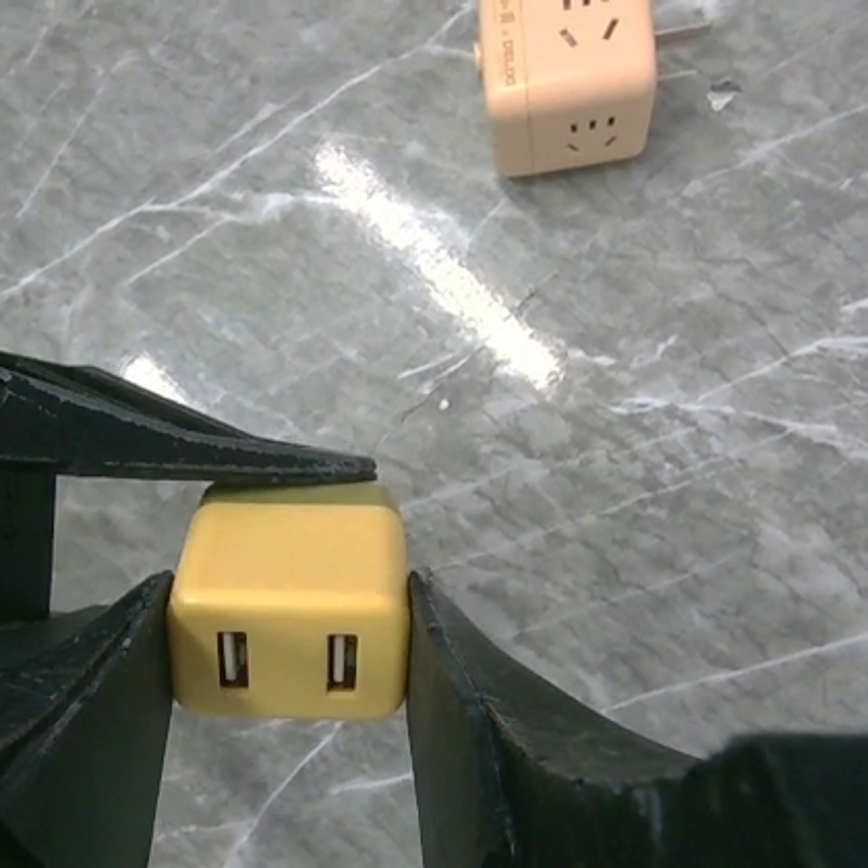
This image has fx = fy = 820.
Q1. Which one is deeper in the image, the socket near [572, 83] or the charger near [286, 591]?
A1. The socket.

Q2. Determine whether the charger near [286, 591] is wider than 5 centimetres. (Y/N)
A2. N.

